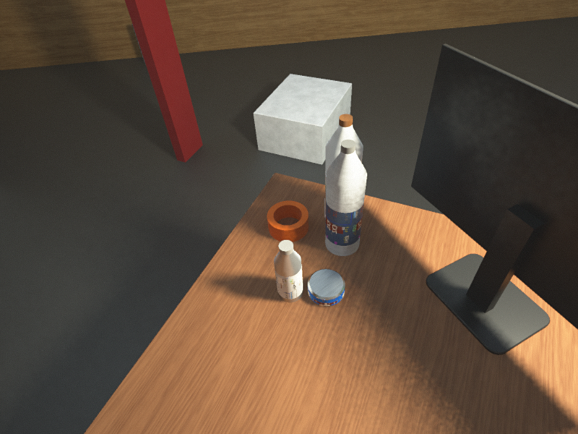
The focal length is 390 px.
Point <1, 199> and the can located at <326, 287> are 85.0 inches apart.
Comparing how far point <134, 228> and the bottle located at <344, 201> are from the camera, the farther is point <134, 228>.
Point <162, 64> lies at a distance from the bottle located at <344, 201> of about 59.5 inches.
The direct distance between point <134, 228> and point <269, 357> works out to 54.8 inches.
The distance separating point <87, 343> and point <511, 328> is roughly 58.0 inches.
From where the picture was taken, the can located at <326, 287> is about 34.5 inches away.
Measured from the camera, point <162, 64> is 76.2 inches away.
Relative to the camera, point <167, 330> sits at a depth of 34.0 inches.
